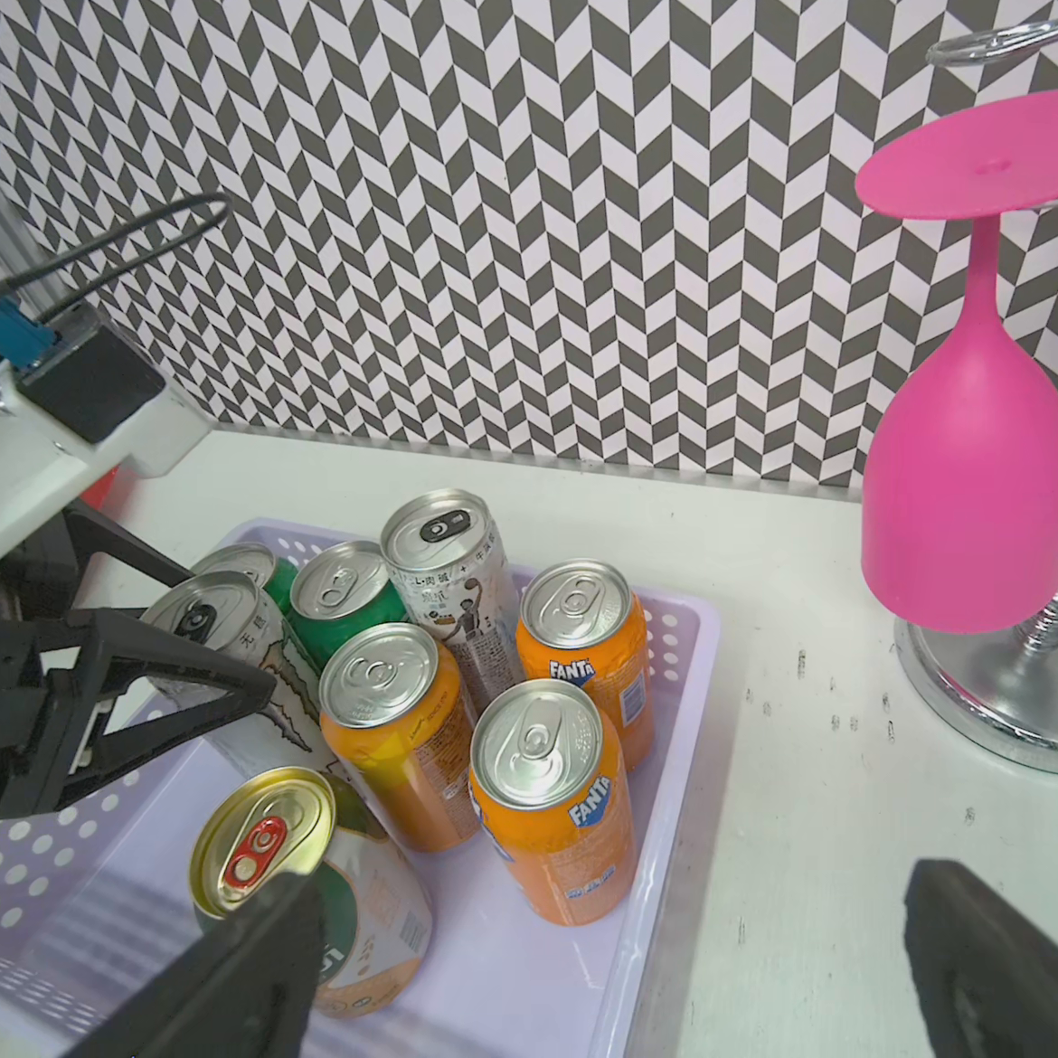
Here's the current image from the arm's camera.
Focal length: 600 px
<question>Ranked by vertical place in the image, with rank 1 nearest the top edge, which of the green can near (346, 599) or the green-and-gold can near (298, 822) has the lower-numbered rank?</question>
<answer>the green can</answer>
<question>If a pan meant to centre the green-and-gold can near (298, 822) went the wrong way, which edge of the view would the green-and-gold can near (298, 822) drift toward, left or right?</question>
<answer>left</answer>
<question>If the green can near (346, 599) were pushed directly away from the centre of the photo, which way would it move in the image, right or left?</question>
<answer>left</answer>
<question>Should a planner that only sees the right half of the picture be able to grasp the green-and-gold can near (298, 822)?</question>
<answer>no</answer>
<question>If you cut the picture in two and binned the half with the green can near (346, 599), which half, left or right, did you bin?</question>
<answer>left</answer>
